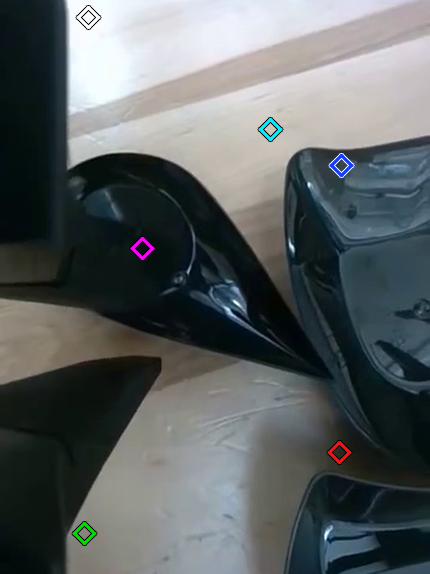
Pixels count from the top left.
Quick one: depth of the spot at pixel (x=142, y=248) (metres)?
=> 0.097
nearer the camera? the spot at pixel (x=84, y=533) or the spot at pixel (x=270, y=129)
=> spot at pixel (x=84, y=533)
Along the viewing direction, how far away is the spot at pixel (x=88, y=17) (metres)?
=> 0.156
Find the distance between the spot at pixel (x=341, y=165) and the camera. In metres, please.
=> 0.099
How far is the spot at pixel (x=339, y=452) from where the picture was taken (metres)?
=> 0.101
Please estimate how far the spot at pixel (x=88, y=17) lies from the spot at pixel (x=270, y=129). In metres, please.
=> 0.089
